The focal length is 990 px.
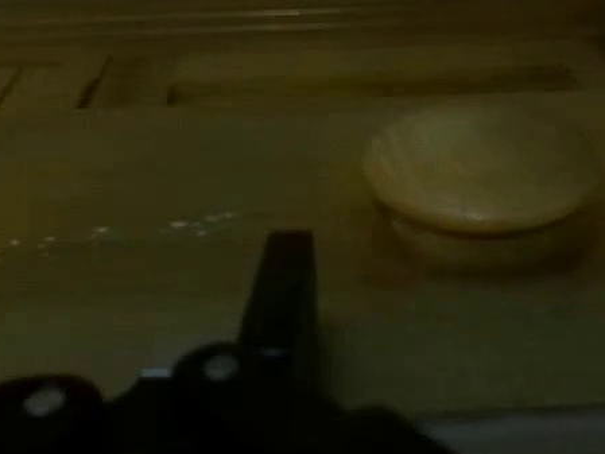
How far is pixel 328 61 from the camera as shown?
701 mm

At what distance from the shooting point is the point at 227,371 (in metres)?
0.118

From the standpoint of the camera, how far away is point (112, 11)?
0.790 meters

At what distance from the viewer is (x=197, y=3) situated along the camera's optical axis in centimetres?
79.0

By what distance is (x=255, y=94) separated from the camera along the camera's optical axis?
2.186ft

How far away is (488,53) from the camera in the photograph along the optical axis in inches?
27.59

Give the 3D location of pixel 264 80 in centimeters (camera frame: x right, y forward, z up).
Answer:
(-2.6, 68.2, 10.2)

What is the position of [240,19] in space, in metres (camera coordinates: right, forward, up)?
(-0.048, 0.767, 0.162)

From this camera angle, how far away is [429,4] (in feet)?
2.551

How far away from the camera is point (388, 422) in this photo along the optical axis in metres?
0.099

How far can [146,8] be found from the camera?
2.580ft
